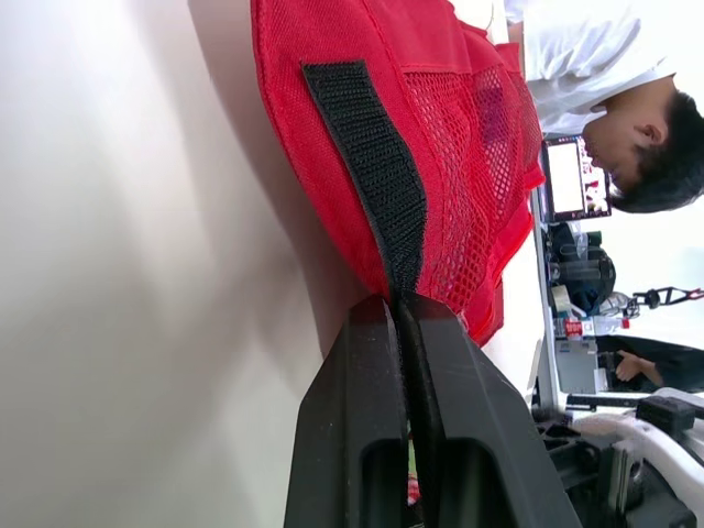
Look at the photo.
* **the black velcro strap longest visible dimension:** 5.3 cm.
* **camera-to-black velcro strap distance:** 9.9 cm.
